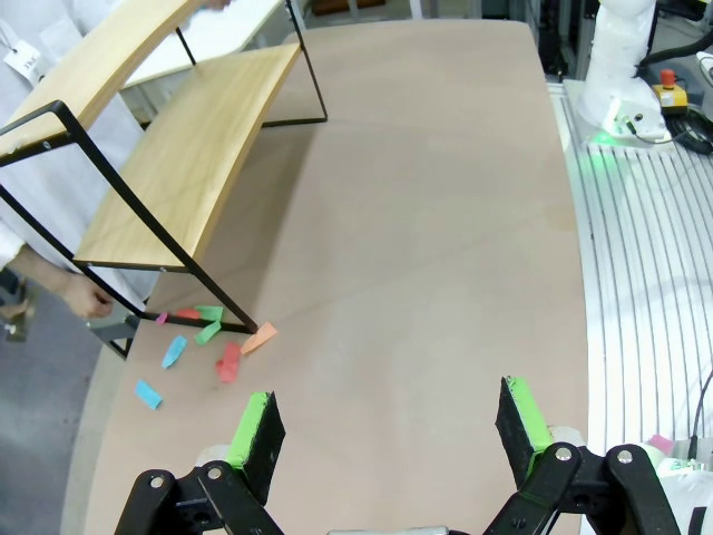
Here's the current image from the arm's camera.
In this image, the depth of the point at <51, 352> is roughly one hundred sixty-five centimetres.
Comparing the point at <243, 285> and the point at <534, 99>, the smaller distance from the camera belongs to the point at <243, 285>.
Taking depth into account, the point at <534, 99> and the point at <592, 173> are twenty centimetres apart.
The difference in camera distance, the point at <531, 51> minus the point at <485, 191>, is seventeen centimetres.
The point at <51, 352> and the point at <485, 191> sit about two hundred seventeen centimetres from each other.
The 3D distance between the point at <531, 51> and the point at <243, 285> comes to seventy-three centimetres.
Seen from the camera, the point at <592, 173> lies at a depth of sixty-nine centimetres.
